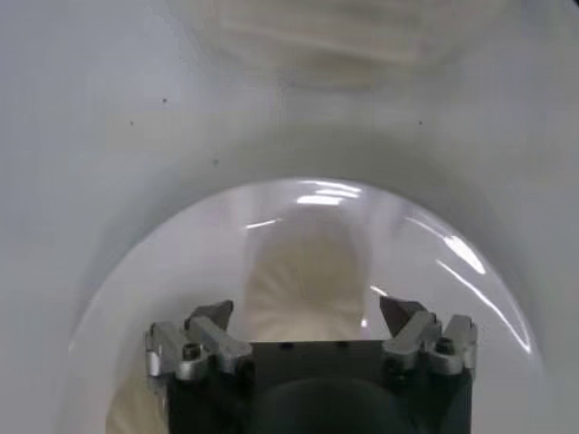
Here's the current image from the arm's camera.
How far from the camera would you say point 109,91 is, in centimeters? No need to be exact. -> ~29 centimeters
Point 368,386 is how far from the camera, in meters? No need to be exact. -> ~0.14 meters
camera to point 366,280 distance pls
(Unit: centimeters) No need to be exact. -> ~28 centimeters
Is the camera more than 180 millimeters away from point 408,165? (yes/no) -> yes
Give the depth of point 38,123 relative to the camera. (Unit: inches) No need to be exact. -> ~11 inches
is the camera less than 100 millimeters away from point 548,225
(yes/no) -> no
